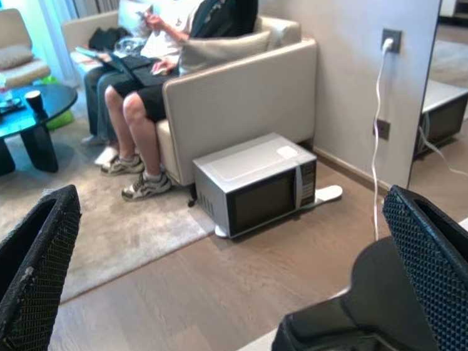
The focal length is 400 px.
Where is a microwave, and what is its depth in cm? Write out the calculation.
Position in the image: (254, 177)
Opposite edges: (199, 203), (316, 162)
Span in pixels = √((316 − 199)² + (203 − 162)²) = 124 px
Physical span ≈ 56.9 cm
Depth = focal length × physical span ÷ span in pixels = 400 × 56.9 ÷ 124 = 183.5 cm
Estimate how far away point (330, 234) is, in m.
1.743
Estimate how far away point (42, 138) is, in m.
2.426
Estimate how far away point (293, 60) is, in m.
1.979
